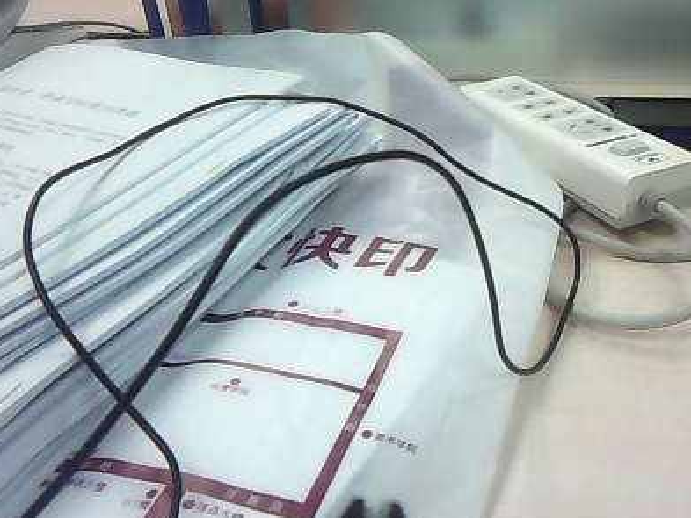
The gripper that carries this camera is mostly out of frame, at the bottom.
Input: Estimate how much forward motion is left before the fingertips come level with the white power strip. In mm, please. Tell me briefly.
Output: 323 mm ahead.
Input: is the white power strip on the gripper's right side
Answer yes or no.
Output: yes
